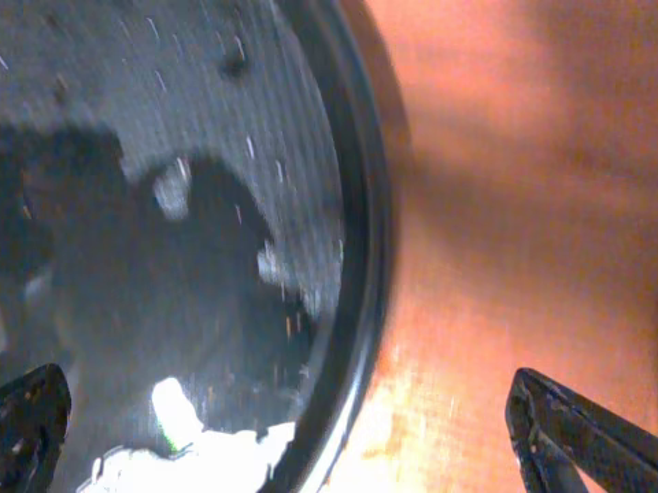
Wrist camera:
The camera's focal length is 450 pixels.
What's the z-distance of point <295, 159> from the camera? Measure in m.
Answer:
0.175
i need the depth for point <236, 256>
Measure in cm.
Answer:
17.5
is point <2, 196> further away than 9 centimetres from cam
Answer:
yes
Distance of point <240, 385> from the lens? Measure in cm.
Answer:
17.2
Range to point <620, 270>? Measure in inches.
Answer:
6.4
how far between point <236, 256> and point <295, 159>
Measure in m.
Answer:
0.045
